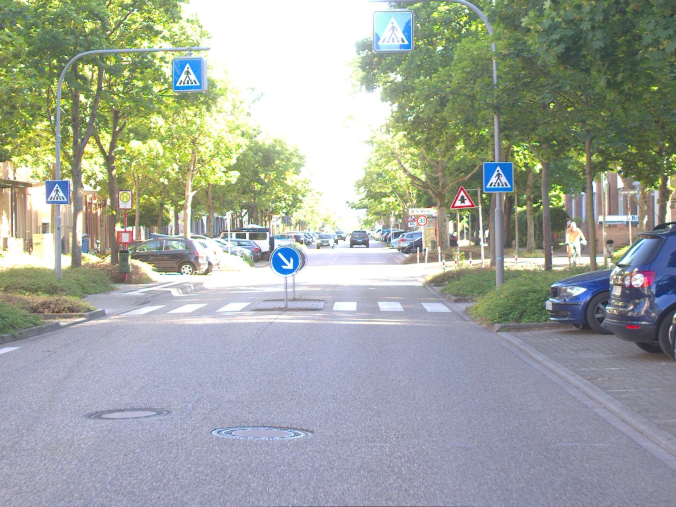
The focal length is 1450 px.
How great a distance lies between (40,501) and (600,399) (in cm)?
680

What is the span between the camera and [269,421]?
38.6 ft

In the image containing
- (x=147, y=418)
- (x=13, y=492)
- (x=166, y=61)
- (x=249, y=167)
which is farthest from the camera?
(x=249, y=167)

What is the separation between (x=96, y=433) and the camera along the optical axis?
11.2 m

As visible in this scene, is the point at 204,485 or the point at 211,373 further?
the point at 211,373

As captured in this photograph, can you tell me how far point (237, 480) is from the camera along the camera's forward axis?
899 centimetres

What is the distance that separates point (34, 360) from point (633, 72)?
10.1 metres

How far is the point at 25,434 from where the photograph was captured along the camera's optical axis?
37.2ft

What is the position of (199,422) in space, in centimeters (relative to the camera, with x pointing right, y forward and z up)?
(-112, 1167, -135)

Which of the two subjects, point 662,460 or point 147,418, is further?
point 147,418

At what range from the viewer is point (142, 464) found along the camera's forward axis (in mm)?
9654

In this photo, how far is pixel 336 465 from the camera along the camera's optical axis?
9496 millimetres

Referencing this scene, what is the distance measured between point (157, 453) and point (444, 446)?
2055mm

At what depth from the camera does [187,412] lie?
12404 millimetres

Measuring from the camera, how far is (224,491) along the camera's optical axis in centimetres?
856

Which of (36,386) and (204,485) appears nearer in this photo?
(204,485)

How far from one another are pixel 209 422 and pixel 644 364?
668 centimetres

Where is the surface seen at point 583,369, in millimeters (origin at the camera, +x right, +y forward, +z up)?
(2762, 16253, -1290)

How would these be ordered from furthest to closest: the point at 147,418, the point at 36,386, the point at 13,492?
the point at 36,386, the point at 147,418, the point at 13,492

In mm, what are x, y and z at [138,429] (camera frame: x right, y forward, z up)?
(-1557, 11319, -1362)

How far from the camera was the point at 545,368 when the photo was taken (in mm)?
16849

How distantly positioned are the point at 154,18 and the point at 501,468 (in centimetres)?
3621

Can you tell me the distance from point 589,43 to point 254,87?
4711 centimetres
